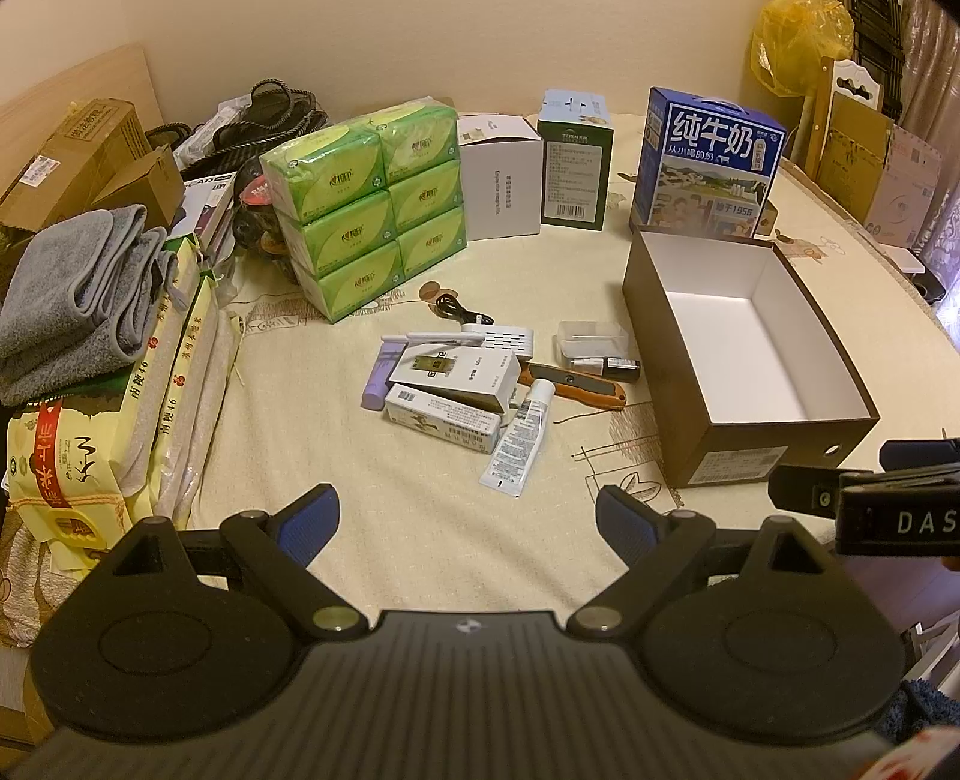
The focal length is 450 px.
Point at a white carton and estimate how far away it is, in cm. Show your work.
Pixel: (451, 420)
Opposite edges: (386, 400), (498, 436)
Apparent size = √((498 - 386)² + (436 - 400)²) = 118 px
Actual size ≈ 12.9 cm
Depth = focal length · actual size / apparent size = 450 · 12.9 / 118 = 49.2 cm
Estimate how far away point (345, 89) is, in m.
1.083
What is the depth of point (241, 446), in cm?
49.7
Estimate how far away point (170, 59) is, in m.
0.856
